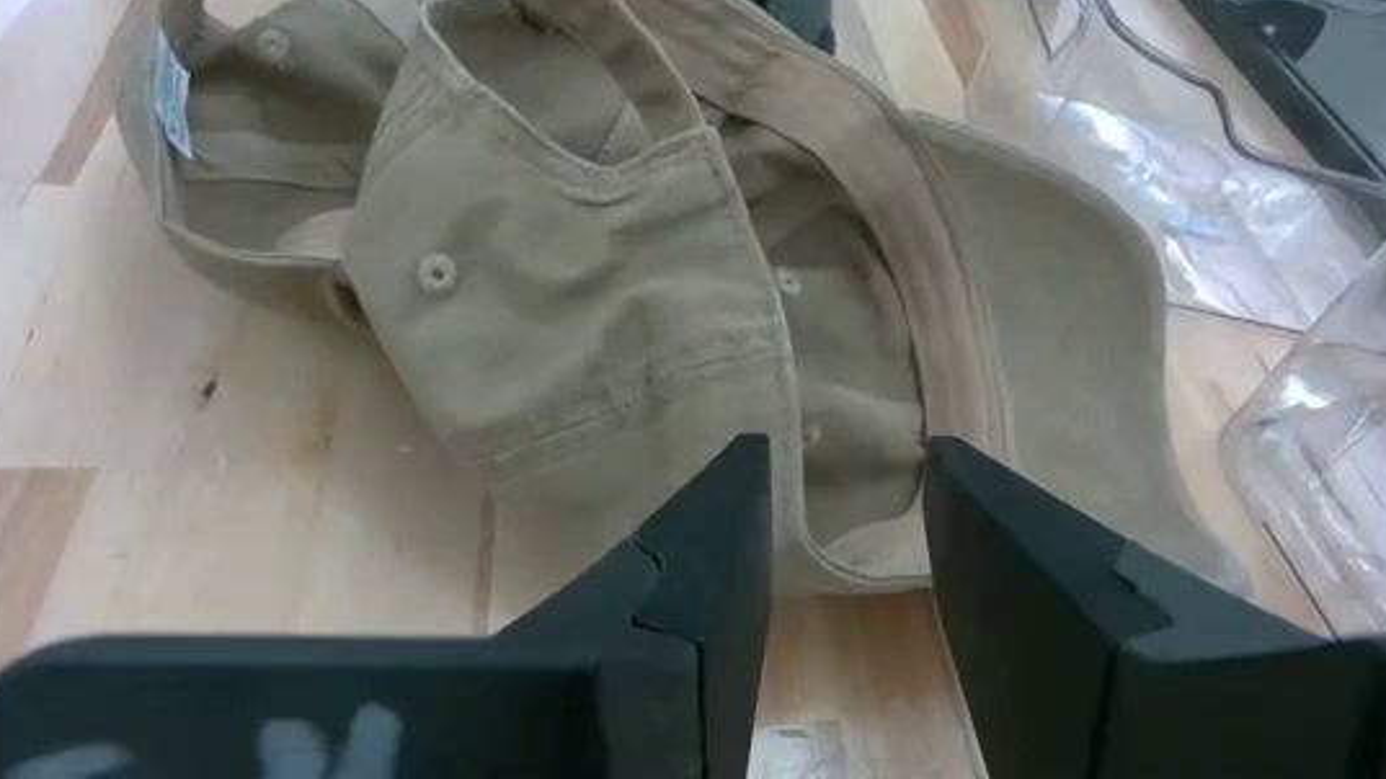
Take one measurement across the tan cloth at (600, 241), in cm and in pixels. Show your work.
True span ≈ 28.8 cm
Edges: (183, 254), (1135, 226)
Span in the image = sqrt((1135 - 183)^2 + (254 - 226)^2) = 952 px
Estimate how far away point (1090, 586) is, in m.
0.066
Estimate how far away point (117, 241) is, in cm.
24.9
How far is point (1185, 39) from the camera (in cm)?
55.9
